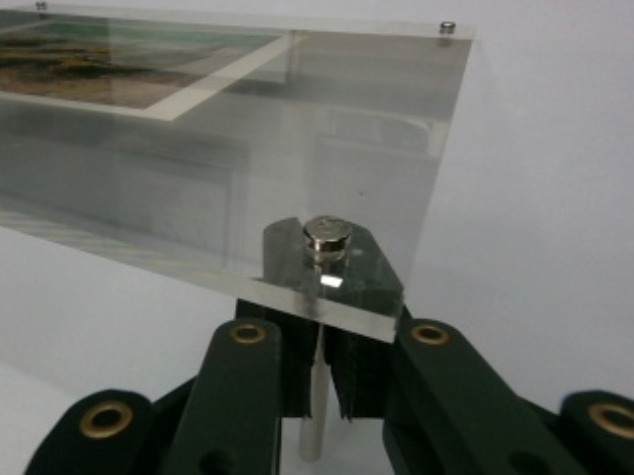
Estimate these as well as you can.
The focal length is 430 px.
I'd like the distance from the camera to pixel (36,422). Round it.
12 cm

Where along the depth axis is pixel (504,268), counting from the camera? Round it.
15 cm

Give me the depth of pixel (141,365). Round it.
13 cm

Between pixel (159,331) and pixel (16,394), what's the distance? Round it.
5 cm

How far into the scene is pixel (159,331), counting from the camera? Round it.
14 cm

